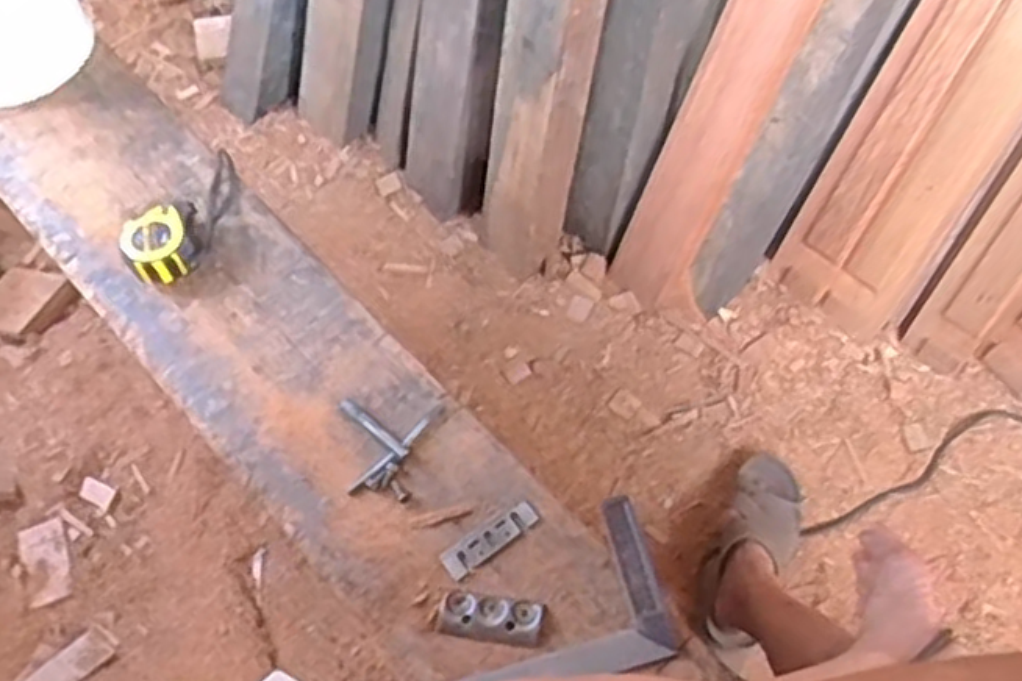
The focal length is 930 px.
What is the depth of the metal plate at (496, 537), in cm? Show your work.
Edge pixels: (445, 571), (534, 507)
Physical size ≈ 8.9 cm
Size in the image = √((534 − 445)² + (571 − 507)²) = 110 px
Depth = focal length × physical size / size in the image = 930 × 8.9 / 110 = 75.2 cm
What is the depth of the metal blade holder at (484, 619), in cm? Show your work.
Edge pixels: (436, 611), (546, 626)
Physical size ≈ 8.6 cm
Size in the image = √((546 − 436)² + (626 − 611)²) = 111 px
Depth = focal length × physical size / size in the image = 930 × 8.6 / 111 = 72.1 cm
